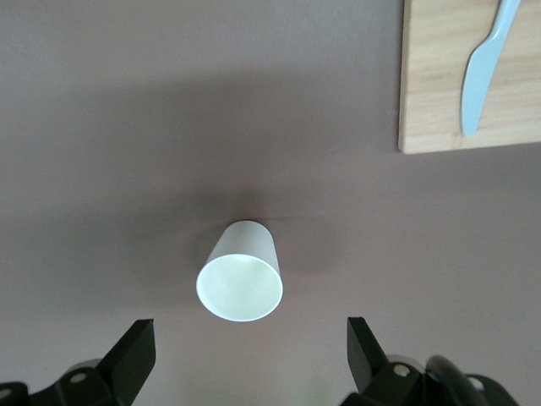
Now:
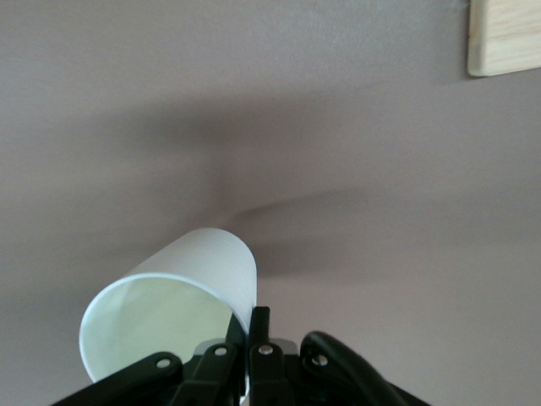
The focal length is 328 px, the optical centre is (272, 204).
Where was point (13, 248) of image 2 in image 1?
[102, 234]
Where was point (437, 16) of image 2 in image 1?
[381, 117]
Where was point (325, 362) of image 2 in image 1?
on the gripper
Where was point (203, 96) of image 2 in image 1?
[240, 150]
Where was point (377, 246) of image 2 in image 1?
[341, 245]
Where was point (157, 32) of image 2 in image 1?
[216, 112]
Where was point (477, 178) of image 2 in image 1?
[403, 208]
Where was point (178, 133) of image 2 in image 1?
[222, 170]
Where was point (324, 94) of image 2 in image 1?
[313, 154]
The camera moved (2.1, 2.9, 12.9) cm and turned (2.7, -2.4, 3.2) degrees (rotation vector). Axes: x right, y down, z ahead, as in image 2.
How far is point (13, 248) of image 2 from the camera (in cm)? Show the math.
In image 1: (102, 234)
Lens distortion: small
With the camera's turn undone = (102, 234) rotated by (-2.7, 2.4, -3.2) degrees = (120, 258)
Parallax in x = 120 − 13 = 107 px
Pixels from centre = 120 − 272 = -152 px
Depth = (focal length × move right − pixels from centre × move ahead) / parallax = (328 × 2.1 − (-152) × 12.9) / 107 = (688.8 − (-1960.8)) / 107 = 2649.6 / 107 = 24.8 cm
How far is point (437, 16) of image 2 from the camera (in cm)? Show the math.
In image 1: (381, 117)
Lens distortion: small
With the camera's turn undone = (381, 117) rotated by (-2.7, 2.4, -3.2) degrees = (390, 126)
Parallax in y = 126 − 16 = 110 px
Pixels from centre = 126 − 204 = -78 px
Depth = (focal length × move down − pixels from centre × move ahead) / parallax = (328 × 2.9 − (-78) × 12.9) / 110 = (951.2 − (-1006.2)) / 110 = 1957.4 / 110 = 17.8 cm
